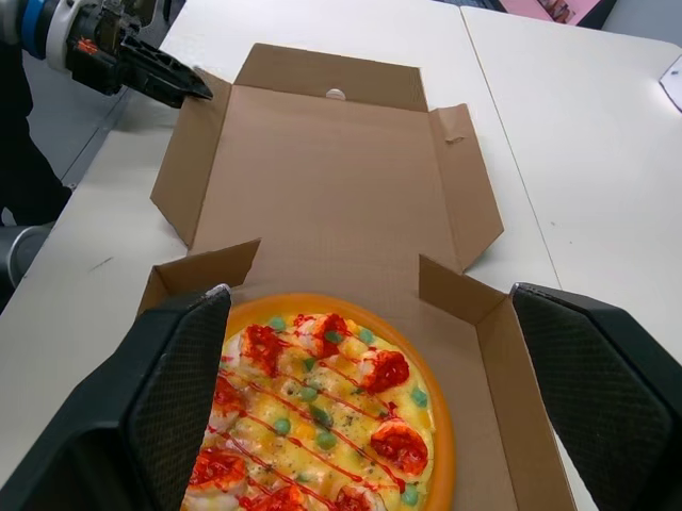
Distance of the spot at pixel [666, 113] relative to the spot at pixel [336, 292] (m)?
Around 0.566 m.

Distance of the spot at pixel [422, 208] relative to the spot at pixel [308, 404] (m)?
Around 0.212 m.

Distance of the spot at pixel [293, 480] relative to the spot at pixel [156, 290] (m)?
Around 0.135 m.

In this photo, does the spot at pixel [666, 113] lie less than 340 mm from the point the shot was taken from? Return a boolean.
false

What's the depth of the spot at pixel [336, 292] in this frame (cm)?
About 31.2 cm from the camera.

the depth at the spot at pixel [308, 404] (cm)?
About 23.6 cm from the camera.

